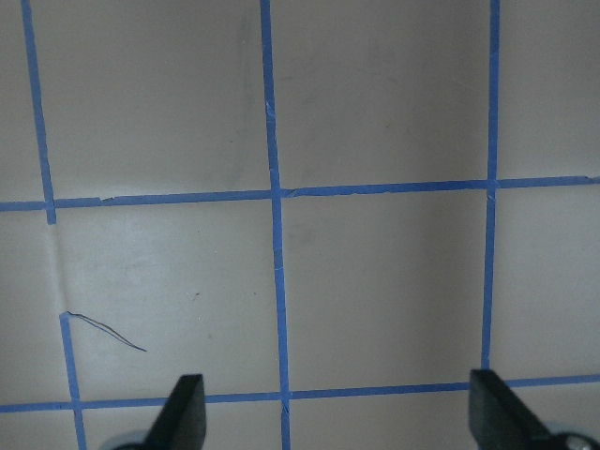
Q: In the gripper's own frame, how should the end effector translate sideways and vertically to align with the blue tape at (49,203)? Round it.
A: Left by 29 cm, up by 5 cm
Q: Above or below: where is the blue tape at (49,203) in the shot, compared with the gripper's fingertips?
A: Above
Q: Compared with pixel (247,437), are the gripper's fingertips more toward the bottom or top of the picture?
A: Top
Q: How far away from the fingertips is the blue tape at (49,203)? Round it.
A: Approximately 43 cm
